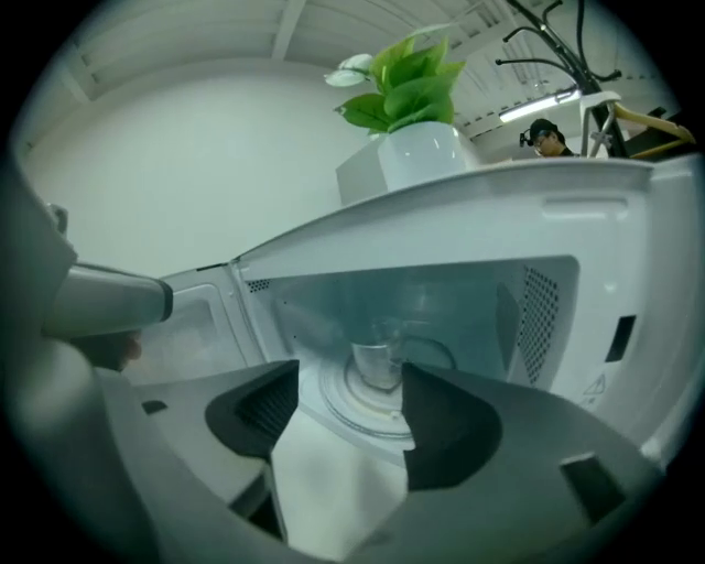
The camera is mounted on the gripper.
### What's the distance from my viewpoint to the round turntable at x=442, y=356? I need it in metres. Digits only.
0.239

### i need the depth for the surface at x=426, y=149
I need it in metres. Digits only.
0.116

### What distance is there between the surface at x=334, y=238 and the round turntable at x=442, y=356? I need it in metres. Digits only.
0.262

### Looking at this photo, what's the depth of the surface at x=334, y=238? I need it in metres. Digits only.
0.085

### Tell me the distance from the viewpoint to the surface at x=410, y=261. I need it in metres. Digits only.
0.065

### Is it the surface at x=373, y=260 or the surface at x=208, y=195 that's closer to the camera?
surface at x=373, y=260

